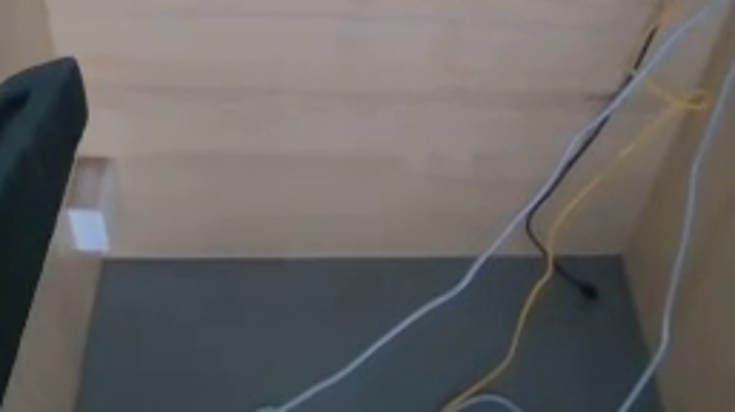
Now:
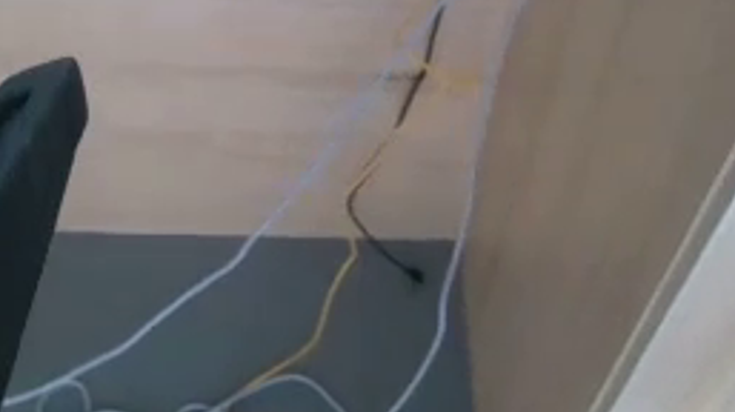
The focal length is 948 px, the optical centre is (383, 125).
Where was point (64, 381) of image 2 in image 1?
[274, 411]
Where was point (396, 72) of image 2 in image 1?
[596, 92]
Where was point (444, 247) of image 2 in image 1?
[612, 263]
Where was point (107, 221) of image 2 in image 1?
[280, 247]
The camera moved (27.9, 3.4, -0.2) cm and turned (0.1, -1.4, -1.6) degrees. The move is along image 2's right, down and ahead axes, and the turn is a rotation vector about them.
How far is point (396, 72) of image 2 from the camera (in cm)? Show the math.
Same point in image 1: (596, 92)
Lens distortion: small
Without the rotation = (596, 92) rotated by (-0.1, 1.4, 1.6) degrees = (621, 100)
Shift in x = 621 - 396 = 225 px
Pixels from centre = 621 - 383 = 238 px
Depth = (focal length * move right - pixels from centre * move ahead) / shift = (948 * 27.9 - 238 * (-0.2)) / 225 = (26449.2 - (-47.6)) / 225 = 26496.8 / 225 = 117.8 cm
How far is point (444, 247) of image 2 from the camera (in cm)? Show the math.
Same point in image 1: (612, 263)
Lens distortion: small
Without the rotation = (612, 263) rotated by (-0.1, 1.4, 1.6) degrees = (633, 272)
Shift in x = 633 - 444 = 189 px
Pixels from centre = 633 - 383 = 250 px
Depth = (focal length * move right - pixels from centre * move ahead) / shift = (948 * 27.9 - 250 * (-0.2)) / 189 = (26449.2 - (-50)) / 189 = 26499.2 / 189 = 140.2 cm
